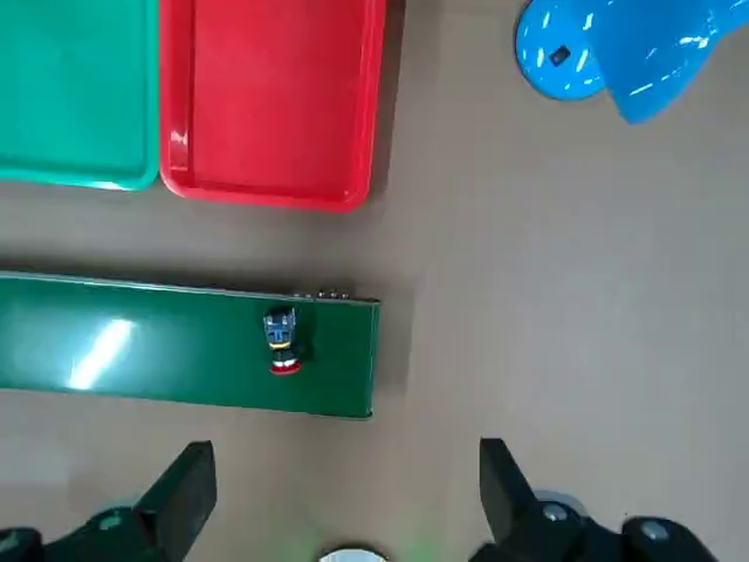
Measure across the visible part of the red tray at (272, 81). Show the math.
True size ≈ 26.1 cm
Opposite edges: (162, 104), (376, 105)
Size in the image = √((376 - 162)² + (105 - 104)²) = 214 px
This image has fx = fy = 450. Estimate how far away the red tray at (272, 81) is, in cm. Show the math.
Depth = focal length × true size / size in the image = 450 × 26.1 / 214 = 54.9 cm
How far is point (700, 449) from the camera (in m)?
0.67
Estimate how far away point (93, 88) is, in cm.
57.1
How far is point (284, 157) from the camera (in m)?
0.59
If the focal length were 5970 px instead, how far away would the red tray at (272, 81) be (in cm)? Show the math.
Depth = focal length × true size / size in the image = 5970 × 26.1 / 214 = 728.1 cm
